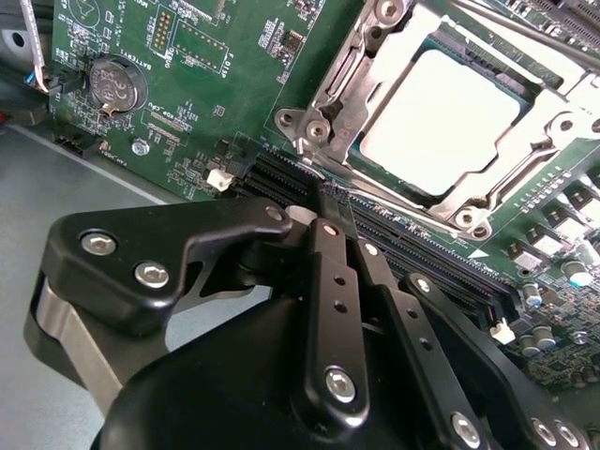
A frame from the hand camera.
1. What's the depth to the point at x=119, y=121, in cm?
16.1 cm
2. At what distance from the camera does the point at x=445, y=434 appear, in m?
0.062 m
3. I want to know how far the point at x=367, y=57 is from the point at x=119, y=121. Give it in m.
0.109 m
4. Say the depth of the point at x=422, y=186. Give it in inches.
5.6 in
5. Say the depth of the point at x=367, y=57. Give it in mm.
121 mm
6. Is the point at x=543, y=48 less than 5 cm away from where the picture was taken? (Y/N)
N
